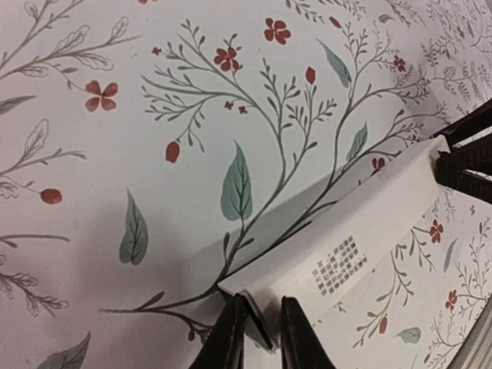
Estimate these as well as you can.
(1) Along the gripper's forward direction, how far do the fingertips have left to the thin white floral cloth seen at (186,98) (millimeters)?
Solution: About 56 mm.
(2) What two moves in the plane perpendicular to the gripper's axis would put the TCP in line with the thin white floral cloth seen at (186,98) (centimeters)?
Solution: Shift 3.1 cm to the left and 5.6 cm up.
